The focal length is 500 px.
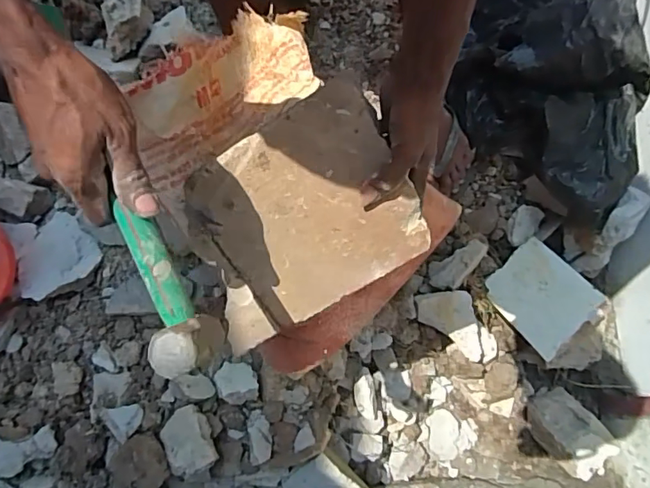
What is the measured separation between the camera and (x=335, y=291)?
0.547m

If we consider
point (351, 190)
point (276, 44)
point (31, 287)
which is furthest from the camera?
point (31, 287)

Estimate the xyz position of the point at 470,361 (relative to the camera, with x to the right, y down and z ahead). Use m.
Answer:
(0.256, 0.207, 0.884)

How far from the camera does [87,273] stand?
0.835 m

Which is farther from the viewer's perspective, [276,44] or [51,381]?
[51,381]

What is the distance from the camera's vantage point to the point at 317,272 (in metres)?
0.541

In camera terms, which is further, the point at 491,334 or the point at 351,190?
the point at 491,334

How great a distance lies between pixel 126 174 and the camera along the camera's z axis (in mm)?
363

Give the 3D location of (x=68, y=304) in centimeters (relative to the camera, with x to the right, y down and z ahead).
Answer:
(-42.7, 10.1, 83.9)

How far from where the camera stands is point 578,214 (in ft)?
2.689

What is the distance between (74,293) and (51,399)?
172mm

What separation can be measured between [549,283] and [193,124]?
62.8 centimetres

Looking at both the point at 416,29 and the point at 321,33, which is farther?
the point at 321,33

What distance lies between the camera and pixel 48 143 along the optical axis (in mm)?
343

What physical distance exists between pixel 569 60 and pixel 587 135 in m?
0.125

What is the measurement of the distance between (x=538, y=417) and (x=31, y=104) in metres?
0.892

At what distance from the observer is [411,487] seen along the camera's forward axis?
34.93 inches

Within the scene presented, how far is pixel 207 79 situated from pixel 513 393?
743mm

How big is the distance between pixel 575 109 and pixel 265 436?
732 mm

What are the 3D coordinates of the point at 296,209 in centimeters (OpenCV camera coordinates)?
(-3.0, -3.6, 51.9)

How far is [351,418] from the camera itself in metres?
0.893

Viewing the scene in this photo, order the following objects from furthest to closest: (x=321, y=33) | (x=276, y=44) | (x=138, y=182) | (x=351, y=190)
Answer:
(x=321, y=33), (x=276, y=44), (x=351, y=190), (x=138, y=182)

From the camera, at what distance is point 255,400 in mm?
795
